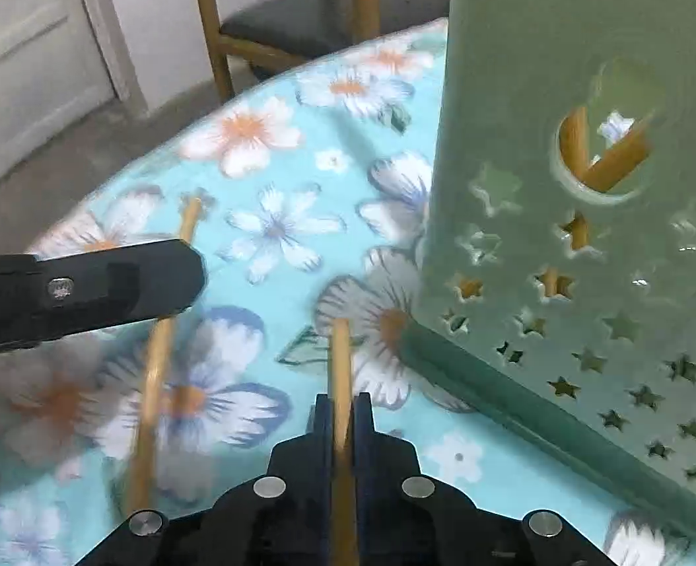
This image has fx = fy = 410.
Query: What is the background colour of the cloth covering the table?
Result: Light turquoise blue.
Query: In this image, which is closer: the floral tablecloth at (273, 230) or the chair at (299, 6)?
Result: floral tablecloth
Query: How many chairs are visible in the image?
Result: There is one chair visible.
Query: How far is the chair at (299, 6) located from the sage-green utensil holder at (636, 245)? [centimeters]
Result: 72.0
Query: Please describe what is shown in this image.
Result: A black gripper holds a thin wooden stick above a table covered with a floral cloth, beside a green container with star-shaped cutouts, while another stick is visible to the left and a chair stands in the background.
